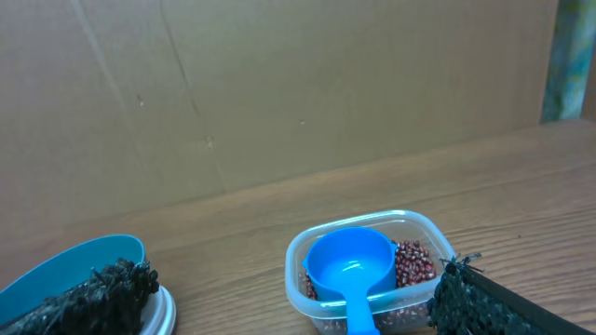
Straight-line distance, the spot at pixel (x=242, y=263) to the spot at pixel (x=127, y=173)?
Options: 26.1 inches | 14.3 inches
Answer:
14.3 inches
Straight-line distance, the spot at pixel (x=282, y=296) to the spot at pixel (x=176, y=56)?
Options: 33.1 inches | 17.5 inches | 62.4 inches | 9.3 inches
Answer:
17.5 inches
Straight-line distance, the spot at pixel (x=386, y=104) to the spot at pixel (x=430, y=251)?
Options: 13.9 inches | 29.0 inches
Answer:
13.9 inches
Which one is closer up, the spot at pixel (x=386, y=104) or the spot at pixel (x=430, y=251)?
Options: the spot at pixel (x=386, y=104) | the spot at pixel (x=430, y=251)
Answer:
the spot at pixel (x=430, y=251)
I'd like the distance from the camera to the spot at pixel (x=127, y=173).
Options: 24.9 inches | 16.4 inches
Answer:
24.9 inches
Say which is nearer to the lens: the spot at pixel (x=282, y=296) or the spot at pixel (x=176, y=56).
Options: the spot at pixel (x=282, y=296) | the spot at pixel (x=176, y=56)
Answer:
the spot at pixel (x=282, y=296)
